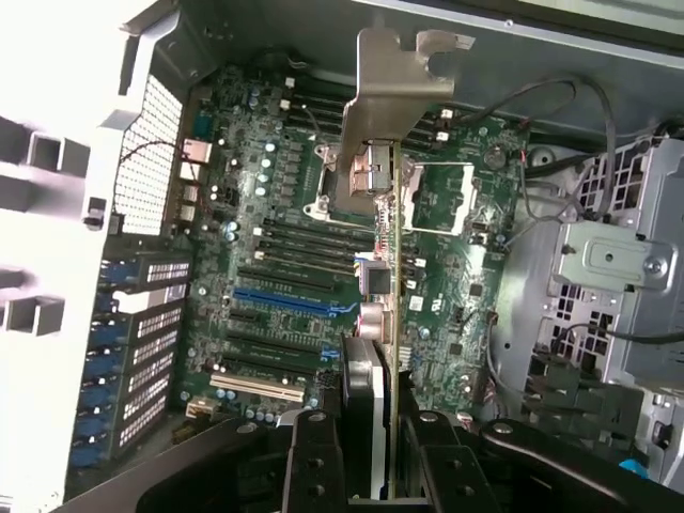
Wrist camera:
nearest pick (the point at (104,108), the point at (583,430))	the point at (104,108)
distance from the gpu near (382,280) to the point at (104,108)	21.5 centimetres
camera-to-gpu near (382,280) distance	14.1 centimetres
